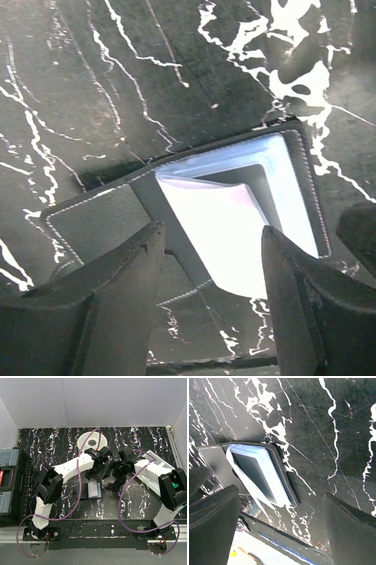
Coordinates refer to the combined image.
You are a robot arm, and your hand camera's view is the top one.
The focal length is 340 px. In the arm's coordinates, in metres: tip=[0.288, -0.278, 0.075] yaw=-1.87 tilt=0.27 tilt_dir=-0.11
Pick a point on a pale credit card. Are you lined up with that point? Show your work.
Pale credit card: at (223, 227)
Going straight down, the gripper lands at: (215, 182)
Offset right in the picture ≈ 0.004 m
Offset up in the picture ≈ -0.034 m
Picture right, in the arm's axes = (cos(yaw), sin(yaw)) = (cos(-1.87), sin(-1.87)) = (-0.295, -0.956)
Picture up, in the arm's axes = (-sin(yaw), cos(yaw)) = (0.956, -0.295)
Move = offset right * picture right + offset up * picture up = 0.004 * (-0.295, -0.956) + (-0.034) * (0.956, -0.295) = (-0.034, 0.006) m
Target = tip + move = (0.288, -0.278) + (-0.034, 0.006) = (0.254, -0.272) m
Distance to move = sqrt((-0.034)^2 + 0.006^2) = 0.035 m
Lined up (within 0.02 m)? 0.035 >= 0.02, so no
